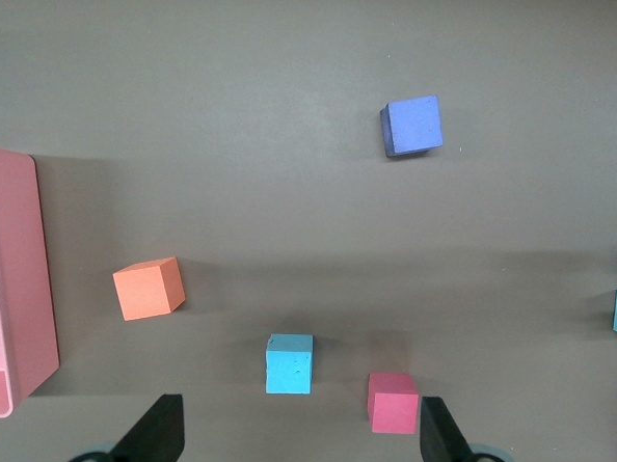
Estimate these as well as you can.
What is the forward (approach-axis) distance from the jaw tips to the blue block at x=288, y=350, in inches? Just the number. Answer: 13.5
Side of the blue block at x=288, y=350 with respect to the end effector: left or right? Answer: left
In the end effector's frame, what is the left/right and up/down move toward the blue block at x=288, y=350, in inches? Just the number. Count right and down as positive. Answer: -1.7, 3.6
